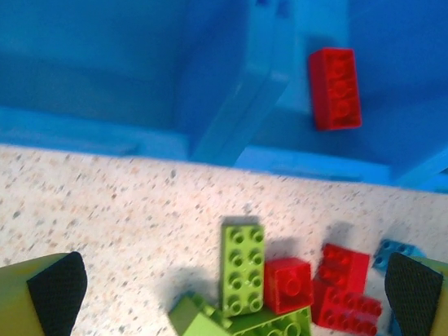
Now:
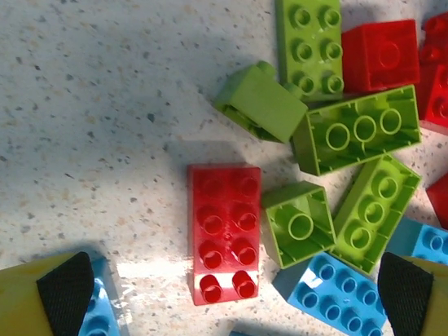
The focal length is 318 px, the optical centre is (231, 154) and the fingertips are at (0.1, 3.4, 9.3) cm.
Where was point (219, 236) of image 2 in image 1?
out of view
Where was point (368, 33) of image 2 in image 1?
[279, 273]
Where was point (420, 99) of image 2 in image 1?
[315, 312]
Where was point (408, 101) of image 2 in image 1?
[305, 317]
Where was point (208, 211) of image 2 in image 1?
out of view
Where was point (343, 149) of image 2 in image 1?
out of view
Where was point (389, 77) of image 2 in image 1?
[293, 301]
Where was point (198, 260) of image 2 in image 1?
out of view
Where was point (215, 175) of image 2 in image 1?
out of view
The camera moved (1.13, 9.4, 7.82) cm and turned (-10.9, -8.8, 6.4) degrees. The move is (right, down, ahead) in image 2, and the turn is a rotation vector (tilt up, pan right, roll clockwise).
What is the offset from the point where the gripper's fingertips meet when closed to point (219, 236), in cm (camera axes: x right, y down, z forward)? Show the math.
Same point in image 1: out of view, so can't triangulate
Estimated depth ≈ 14.5 cm
Right of the camera = (x − centre x) × depth ÷ focal length = (219 − 231) × 14.5 ÷ 318 = -0.5 cm
Down from the camera = (y − centre y) × depth ÷ focal length = (236 − 154) × 14.5 ÷ 318 = 3.7 cm
Offset = (right, down, depth) − fingertips = (-0.5, 3.7, 14.5) − (0.1, 3.4, 9.3) = (-0.6, 0.3, 5.2) cm
Between the fingers? no
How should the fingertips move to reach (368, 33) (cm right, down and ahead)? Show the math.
Same point in image 1: (279, 273)
Lens distortion: small
With the camera's turn undone = (279, 273) rotated by (10.9, 8.8, -6.4) degrees = (337, 202)
Shift in y = 202 − 33 = 169 px
Pixels from centre = 202 − 154 = 48 px
Depth = (focal length × move down − pixels from centre × move ahead) ÷ shift = (318 × 9.4 − 48 × 7.82) ÷ 169 = (2989.2 − 375.36) ÷ 169 = 2613.84 ÷ 169 = 15.5 cm
Right of the camera ≈ 6.8 cm
Down from the camera ≈ -6.0 cm
Offset = (right, down, depth) − fingertips = (6.8, -6.0, 15.5) − (0.1, 3.4, 9.3) = (6.7, -9.4, 6.2) cm
Between the fingers? no
